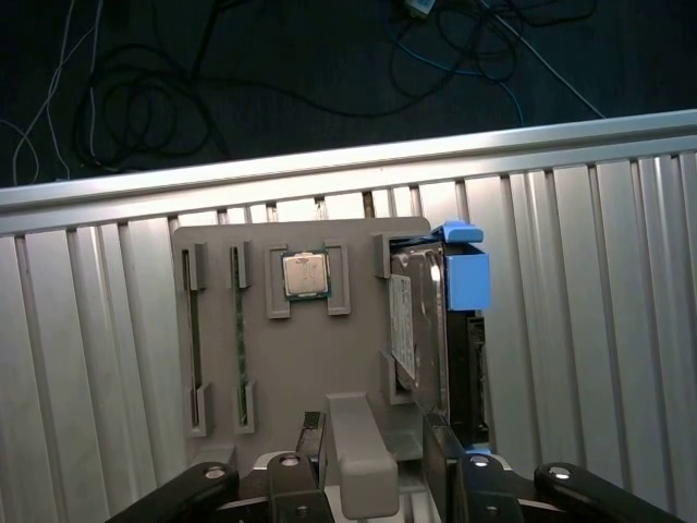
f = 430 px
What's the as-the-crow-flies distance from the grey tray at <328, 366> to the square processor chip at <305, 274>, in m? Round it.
0.08 m

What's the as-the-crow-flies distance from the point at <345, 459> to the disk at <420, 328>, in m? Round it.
0.08 m

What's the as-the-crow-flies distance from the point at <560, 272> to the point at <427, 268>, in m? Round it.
0.21 m

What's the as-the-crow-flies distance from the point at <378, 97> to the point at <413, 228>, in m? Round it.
0.98 m

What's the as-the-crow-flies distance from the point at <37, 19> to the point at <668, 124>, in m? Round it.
1.48 m

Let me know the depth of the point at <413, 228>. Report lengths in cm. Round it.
35 cm

